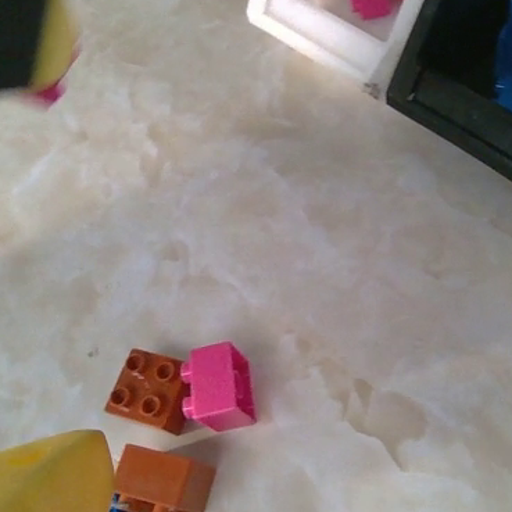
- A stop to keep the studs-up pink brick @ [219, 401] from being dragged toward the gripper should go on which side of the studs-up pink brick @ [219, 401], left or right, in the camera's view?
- Right.
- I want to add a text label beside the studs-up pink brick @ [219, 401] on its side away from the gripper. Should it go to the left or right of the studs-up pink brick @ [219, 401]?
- Left.
